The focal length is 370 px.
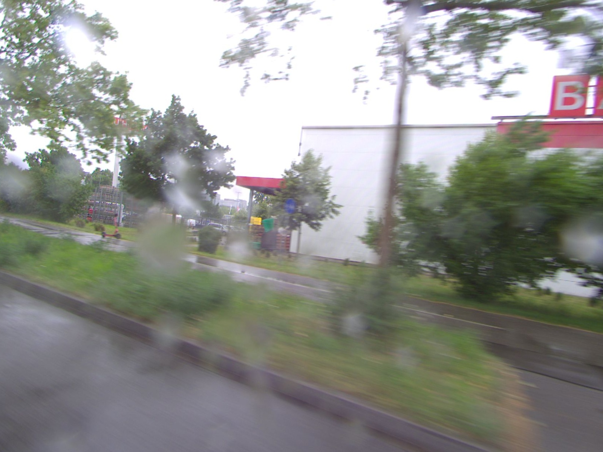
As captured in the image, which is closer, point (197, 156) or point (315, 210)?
point (315, 210)

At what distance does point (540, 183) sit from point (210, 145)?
73.6 ft

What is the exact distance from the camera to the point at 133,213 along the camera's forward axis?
40.7 m

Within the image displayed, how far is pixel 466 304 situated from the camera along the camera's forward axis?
410 inches

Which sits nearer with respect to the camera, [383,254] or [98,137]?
[383,254]

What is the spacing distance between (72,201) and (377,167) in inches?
872

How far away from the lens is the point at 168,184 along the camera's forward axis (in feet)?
89.8

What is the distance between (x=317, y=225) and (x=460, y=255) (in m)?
11.4

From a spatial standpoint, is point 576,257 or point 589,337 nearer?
point 589,337

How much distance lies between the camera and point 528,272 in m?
10.5

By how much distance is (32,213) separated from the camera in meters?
28.8

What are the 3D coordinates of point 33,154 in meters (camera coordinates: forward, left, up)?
(46.64, 34.79, 8.98)

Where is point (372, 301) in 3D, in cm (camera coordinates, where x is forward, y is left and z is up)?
(531, -99, -104)

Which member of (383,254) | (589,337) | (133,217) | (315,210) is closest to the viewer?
(383,254)

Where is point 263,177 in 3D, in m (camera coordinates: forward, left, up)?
(34.90, 3.60, 4.33)

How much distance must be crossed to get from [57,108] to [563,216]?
16193 mm

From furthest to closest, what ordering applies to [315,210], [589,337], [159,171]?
[159,171]
[315,210]
[589,337]

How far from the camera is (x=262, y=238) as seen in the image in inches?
1067

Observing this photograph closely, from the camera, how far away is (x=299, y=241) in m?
22.1

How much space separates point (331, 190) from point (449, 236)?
1520cm

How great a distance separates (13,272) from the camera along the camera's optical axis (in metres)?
7.07

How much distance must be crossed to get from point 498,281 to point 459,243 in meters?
1.70

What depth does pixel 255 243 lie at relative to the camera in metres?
27.8
